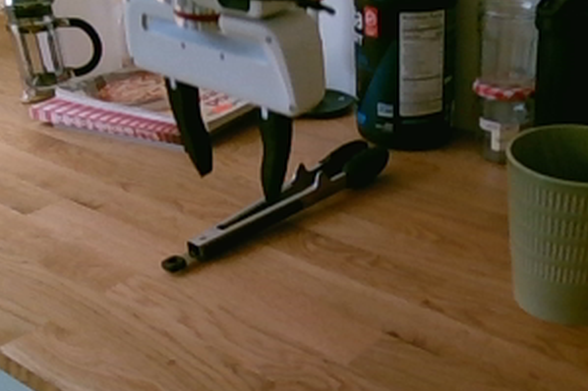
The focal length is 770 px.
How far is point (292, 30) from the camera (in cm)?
59.3
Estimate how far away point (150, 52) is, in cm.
68.9
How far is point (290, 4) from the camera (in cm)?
60.0
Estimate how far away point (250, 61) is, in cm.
62.4
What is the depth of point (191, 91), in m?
0.703
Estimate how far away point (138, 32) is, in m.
0.686
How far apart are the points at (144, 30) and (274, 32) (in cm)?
16.4
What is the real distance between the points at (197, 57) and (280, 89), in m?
0.093
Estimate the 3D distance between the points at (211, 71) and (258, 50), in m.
0.064
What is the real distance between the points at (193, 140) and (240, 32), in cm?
14.7
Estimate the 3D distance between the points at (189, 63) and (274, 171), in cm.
11.6
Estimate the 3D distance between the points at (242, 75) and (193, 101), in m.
0.094
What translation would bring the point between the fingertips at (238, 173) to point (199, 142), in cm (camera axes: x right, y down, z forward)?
-3.7, -3.0, -0.2
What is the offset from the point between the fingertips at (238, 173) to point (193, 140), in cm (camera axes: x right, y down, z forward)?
-4.2, -3.1, -0.4
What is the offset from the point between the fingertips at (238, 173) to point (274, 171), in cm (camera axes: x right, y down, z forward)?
4.0, 0.3, -3.7
